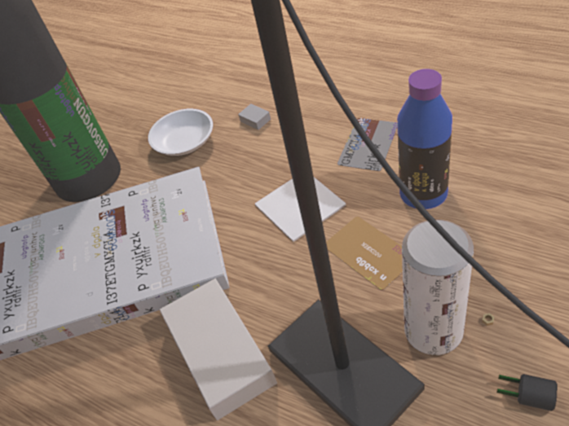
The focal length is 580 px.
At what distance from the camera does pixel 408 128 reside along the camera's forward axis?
1.829 feet

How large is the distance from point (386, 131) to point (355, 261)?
0.200m

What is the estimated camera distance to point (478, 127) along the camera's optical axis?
70.0 cm

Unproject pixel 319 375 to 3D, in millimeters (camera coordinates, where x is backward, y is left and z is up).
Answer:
(-513, -31, -143)

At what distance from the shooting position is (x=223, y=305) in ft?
1.846

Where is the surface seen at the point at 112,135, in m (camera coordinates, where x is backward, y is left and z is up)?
(-0.810, 0.236, 0.106)

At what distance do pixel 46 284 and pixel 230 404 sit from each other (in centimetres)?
25.0

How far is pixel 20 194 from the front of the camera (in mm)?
763

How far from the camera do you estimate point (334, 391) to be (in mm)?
501

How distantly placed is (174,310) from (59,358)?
0.428 ft

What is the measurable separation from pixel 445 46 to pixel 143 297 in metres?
0.536

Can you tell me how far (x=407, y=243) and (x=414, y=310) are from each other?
68mm

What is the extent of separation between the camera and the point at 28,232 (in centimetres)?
67.8

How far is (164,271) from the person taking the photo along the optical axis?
1.990ft

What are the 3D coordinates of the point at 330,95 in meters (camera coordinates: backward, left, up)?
(-0.787, -0.062, 0.158)

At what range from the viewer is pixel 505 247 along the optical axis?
58.3 cm

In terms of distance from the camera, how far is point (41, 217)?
27.18 inches
